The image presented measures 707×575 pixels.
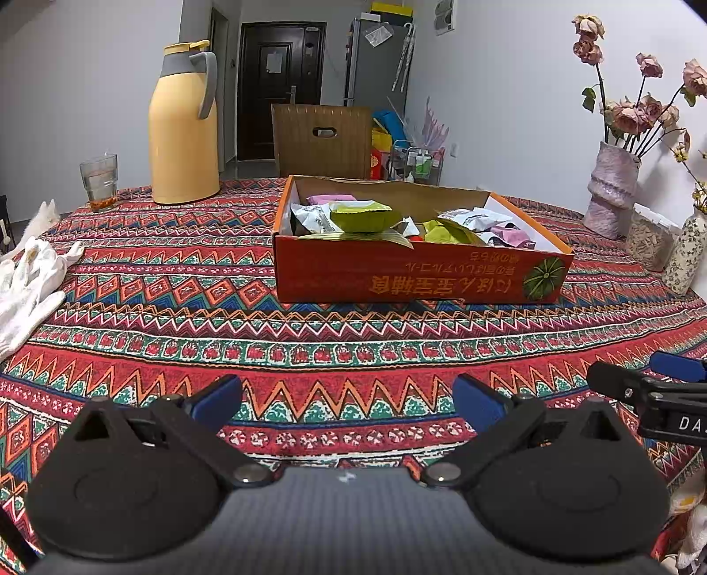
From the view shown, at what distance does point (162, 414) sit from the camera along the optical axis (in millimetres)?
80

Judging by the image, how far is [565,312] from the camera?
33.7 cm

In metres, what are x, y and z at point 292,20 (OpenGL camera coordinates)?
(-0.772, 3.767, -3.307)

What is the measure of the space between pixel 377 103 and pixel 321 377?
10.035 ft

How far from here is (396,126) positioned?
2.451 metres

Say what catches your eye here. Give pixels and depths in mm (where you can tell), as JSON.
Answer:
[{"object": "drinking glass", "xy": [100, 182]}, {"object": "yellow thermos jug", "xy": [184, 128], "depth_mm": 469}, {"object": "patterned tablecloth", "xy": [309, 336], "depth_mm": 273}, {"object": "orange cardboard box", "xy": [416, 277], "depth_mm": 303}, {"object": "snack packets", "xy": [367, 217], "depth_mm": 254}]

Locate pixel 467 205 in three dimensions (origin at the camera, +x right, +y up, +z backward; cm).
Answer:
(19.3, 14.6, -50.0)

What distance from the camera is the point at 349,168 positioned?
1206 millimetres

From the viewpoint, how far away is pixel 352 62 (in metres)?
2.431

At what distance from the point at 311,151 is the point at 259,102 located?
12.353 feet

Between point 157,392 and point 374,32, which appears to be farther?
point 374,32

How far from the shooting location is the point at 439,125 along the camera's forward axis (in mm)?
2007

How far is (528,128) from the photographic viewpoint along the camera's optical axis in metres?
1.110

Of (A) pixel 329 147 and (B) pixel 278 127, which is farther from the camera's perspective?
(A) pixel 329 147

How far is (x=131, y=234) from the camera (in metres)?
0.421

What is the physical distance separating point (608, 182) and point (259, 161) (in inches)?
173.29

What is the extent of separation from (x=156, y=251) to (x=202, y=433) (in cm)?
38.2

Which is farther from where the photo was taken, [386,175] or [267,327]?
[386,175]
